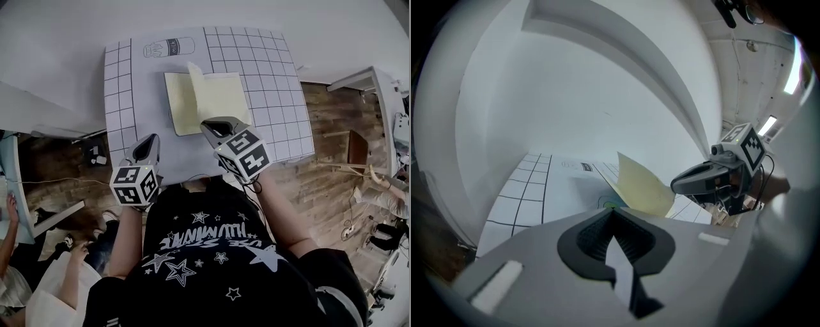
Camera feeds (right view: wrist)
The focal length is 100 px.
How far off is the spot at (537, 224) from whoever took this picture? approx. 12.6 centimetres
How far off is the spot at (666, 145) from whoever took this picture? approx. 88.5 centimetres
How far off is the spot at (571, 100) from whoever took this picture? approx. 37.3 centimetres
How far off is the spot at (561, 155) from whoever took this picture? approx. 45.3 centimetres
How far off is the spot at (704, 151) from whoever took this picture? approx. 203.7 centimetres
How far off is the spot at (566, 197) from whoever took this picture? approx. 22.6 centimetres
